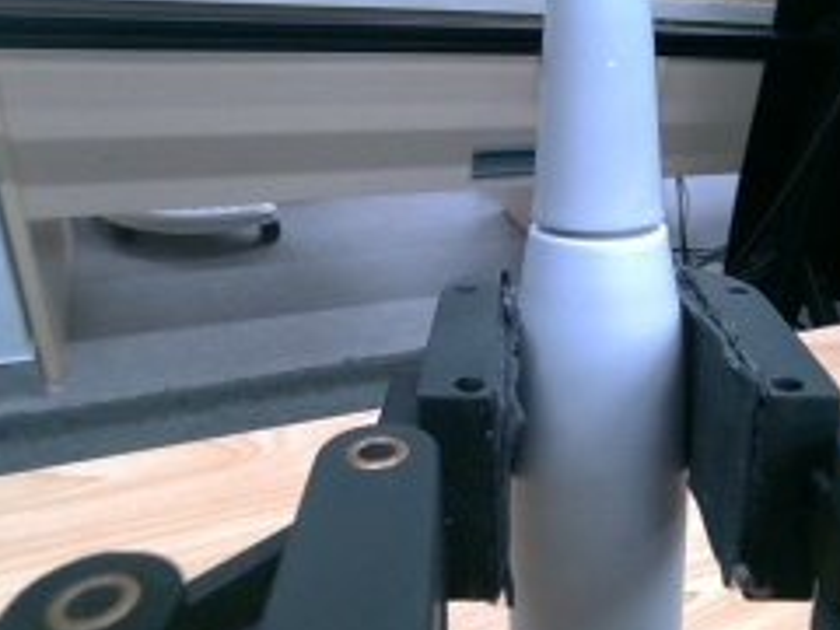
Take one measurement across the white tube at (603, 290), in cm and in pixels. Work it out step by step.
True span ≈ 1.8 cm
Edge pixels: (523, 290), (673, 290)
Span in the image = 673 − 523 = 150 px
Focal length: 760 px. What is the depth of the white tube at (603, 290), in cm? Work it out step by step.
Distance = focal length × true span / span in the image = 760 × 1.8 / 150 = 9.1 cm
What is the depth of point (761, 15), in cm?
154.9
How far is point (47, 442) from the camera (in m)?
1.157
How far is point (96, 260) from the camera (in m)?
1.655
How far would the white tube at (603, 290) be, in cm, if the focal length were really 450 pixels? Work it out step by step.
Distance = focal length × true span / span in the image = 450 × 1.8 / 150 = 5.4 cm
